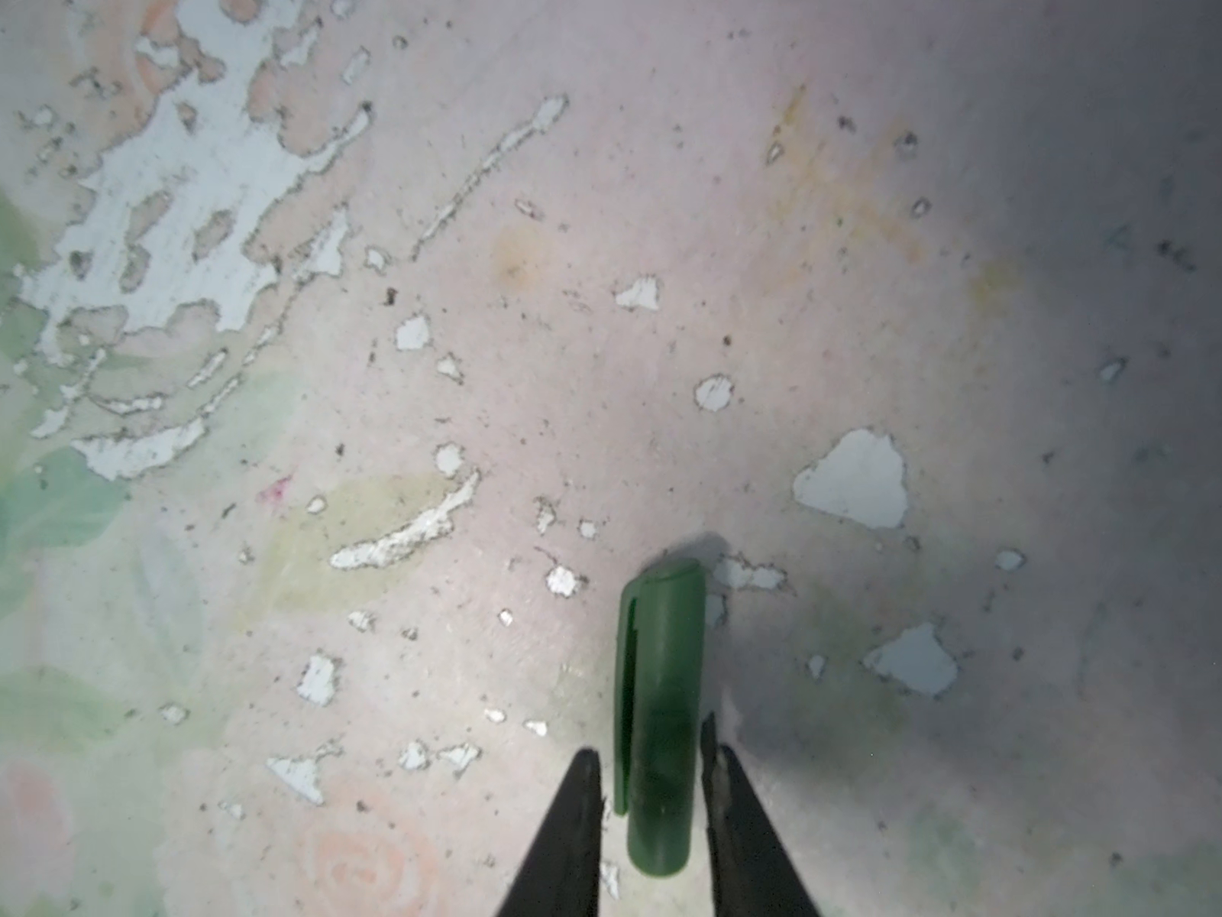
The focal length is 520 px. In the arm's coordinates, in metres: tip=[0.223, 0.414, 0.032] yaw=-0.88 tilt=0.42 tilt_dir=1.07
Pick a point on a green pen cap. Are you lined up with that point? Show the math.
Green pen cap: pixel (660, 715)
Where the gripper would land: (647, 754)
Error right in the picture ≈ 0.003 m
Error up in the picture ≈ 0.008 m
Picture right, in the arm's axes = (cos(yaw), sin(yaw)) = (cos(-0.88), sin(-0.88)) = (0.637, -0.771)
Picture up, in the arm's axes = (-sin(yaw), cos(yaw)) = (0.771, 0.637)
Move = error right × picture right + error up × picture up = 0.003 × (0.637, -0.771) + 0.008 × (0.771, 0.637) = (0.008, 0.003) m
Target = tip + move = (0.223, 0.414) + (0.008, 0.003) = (0.231, 0.417) m
Distance to move = √(0.008² + 0.003²) = 0.009 m
Lined up (within 0.02 m)? 0.009 < 0.02, so yes
